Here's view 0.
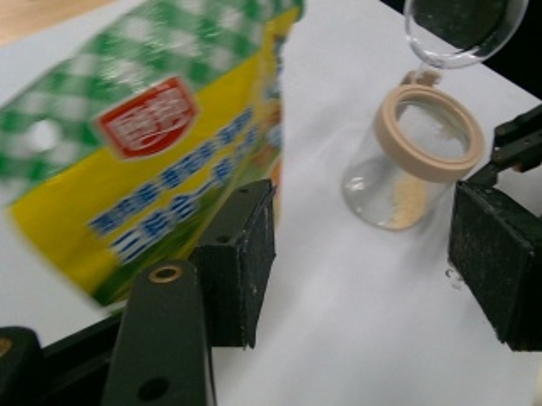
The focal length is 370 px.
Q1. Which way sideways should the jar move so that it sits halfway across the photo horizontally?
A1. left

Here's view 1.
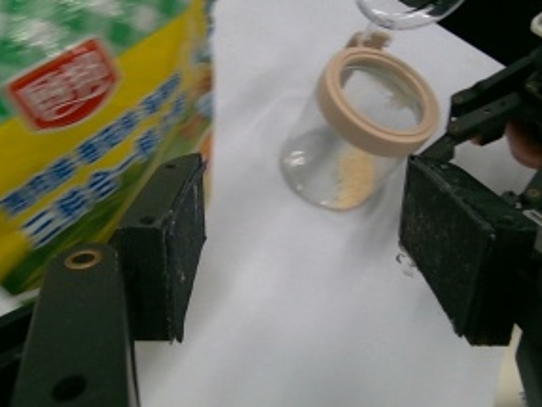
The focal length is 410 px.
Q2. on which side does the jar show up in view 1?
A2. right

